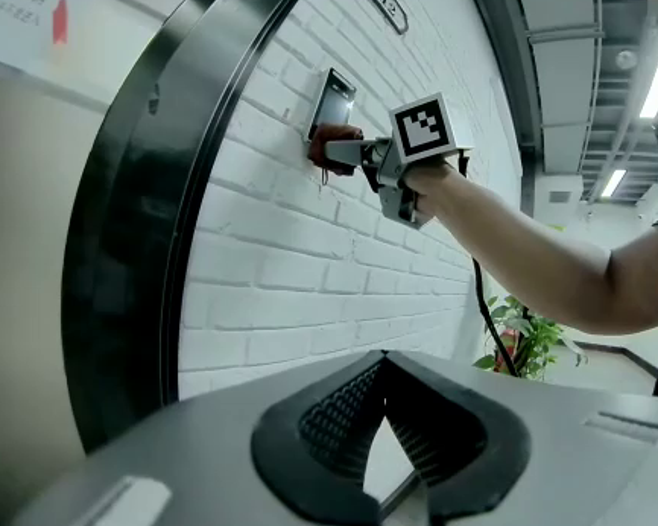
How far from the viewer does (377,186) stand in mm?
307

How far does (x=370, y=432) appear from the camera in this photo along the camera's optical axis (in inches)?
3.80

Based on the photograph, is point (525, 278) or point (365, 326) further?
point (365, 326)

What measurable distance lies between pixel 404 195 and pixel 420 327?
598mm

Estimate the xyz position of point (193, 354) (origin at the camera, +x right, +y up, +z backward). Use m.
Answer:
(-0.192, -0.128, -0.306)

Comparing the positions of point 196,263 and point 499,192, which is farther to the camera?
point 499,192

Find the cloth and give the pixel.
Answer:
(319,143)

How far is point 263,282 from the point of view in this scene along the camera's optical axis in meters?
0.363

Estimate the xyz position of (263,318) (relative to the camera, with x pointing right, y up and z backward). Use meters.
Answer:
(-0.105, -0.088, -0.372)

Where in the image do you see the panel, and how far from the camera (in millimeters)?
(335, 101), 355 millimeters

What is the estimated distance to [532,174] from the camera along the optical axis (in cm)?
264.3

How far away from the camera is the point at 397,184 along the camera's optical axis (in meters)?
0.251

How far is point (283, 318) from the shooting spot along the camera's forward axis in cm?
39.4

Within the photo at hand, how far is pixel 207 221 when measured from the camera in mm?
297

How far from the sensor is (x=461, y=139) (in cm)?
19.7

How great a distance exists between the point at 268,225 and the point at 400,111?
0.804 ft

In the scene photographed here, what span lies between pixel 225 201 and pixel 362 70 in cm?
40.9

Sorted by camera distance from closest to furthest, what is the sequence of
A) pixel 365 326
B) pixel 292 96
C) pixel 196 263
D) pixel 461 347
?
pixel 196 263 → pixel 292 96 → pixel 365 326 → pixel 461 347

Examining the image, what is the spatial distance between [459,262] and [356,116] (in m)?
0.810
